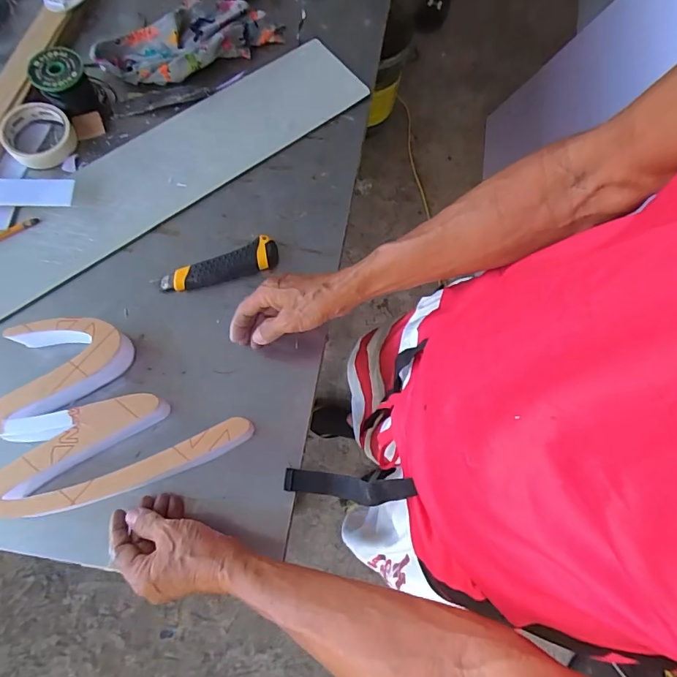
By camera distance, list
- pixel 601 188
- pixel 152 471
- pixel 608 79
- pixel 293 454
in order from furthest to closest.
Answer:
pixel 608 79 > pixel 293 454 > pixel 152 471 > pixel 601 188

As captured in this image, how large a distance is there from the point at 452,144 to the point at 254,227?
1276 millimetres

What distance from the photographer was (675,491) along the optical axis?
0.186m

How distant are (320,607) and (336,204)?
49.1 cm

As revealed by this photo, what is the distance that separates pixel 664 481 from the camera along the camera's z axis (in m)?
0.190

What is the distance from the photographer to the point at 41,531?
0.489 meters

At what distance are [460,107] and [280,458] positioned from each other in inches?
64.41

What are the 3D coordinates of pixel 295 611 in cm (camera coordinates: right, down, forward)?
(-3.4, 21.5, 35.4)

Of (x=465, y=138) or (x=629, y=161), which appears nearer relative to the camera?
(x=629, y=161)

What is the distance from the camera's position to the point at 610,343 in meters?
0.211

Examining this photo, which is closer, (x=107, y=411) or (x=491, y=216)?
(x=491, y=216)

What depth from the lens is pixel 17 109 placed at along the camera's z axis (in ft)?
1.993

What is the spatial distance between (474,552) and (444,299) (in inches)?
9.89

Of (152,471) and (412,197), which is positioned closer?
(152,471)

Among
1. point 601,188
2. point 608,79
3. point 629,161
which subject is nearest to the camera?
point 629,161

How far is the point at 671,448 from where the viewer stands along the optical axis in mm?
185

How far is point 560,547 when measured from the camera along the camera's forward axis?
26.4cm

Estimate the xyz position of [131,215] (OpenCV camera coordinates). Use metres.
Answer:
(-0.276, -0.165, 0.602)

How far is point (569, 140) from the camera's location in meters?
0.356

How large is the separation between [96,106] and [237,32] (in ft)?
0.776

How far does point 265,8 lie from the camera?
0.706 m

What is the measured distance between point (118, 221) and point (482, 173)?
1.413m

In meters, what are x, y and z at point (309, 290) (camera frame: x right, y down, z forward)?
(-0.030, -0.050, 0.472)
